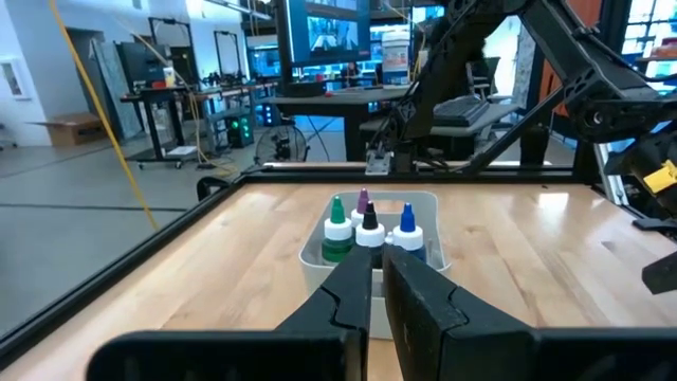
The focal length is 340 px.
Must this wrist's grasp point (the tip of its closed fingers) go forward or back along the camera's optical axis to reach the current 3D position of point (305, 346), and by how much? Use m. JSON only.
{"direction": "back", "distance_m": 0.074}

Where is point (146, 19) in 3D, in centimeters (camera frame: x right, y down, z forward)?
(-283.4, -254.6, 493.7)

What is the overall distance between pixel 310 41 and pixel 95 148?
5522mm

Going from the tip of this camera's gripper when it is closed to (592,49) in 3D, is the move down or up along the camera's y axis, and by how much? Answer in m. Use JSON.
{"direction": "up", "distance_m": 0.183}

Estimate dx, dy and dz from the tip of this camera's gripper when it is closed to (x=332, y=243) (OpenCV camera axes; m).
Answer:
(-0.018, 0.029, 0.225)

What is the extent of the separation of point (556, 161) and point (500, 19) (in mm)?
492

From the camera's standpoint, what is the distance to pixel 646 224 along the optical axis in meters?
0.503

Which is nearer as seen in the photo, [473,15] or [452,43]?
[473,15]

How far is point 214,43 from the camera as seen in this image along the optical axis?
498.3 centimetres

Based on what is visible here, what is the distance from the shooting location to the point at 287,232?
0.562 m

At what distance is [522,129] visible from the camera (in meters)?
0.714

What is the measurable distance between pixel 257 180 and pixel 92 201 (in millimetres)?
3288

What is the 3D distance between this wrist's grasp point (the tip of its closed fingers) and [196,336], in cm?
7.8

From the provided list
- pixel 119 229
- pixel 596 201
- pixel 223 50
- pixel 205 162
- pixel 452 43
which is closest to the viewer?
pixel 452 43

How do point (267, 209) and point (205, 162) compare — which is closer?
point (267, 209)

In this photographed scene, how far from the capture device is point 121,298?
0.415 m

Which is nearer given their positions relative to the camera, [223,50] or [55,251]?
[55,251]

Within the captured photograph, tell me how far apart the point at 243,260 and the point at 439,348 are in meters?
0.457

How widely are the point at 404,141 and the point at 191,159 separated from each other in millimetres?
4507

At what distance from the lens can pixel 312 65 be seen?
1352 millimetres

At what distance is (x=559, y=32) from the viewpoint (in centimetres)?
39.1

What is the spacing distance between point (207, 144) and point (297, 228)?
4.893 meters

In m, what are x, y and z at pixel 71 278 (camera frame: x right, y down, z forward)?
(-1.582, 0.494, 1.987)

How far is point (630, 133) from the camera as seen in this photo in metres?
0.339

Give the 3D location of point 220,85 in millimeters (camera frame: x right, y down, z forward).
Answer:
(-1739, -1575, 4921)

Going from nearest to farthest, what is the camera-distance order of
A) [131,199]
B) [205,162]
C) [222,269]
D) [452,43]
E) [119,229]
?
[222,269]
[452,43]
[119,229]
[131,199]
[205,162]

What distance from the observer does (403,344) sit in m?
0.084
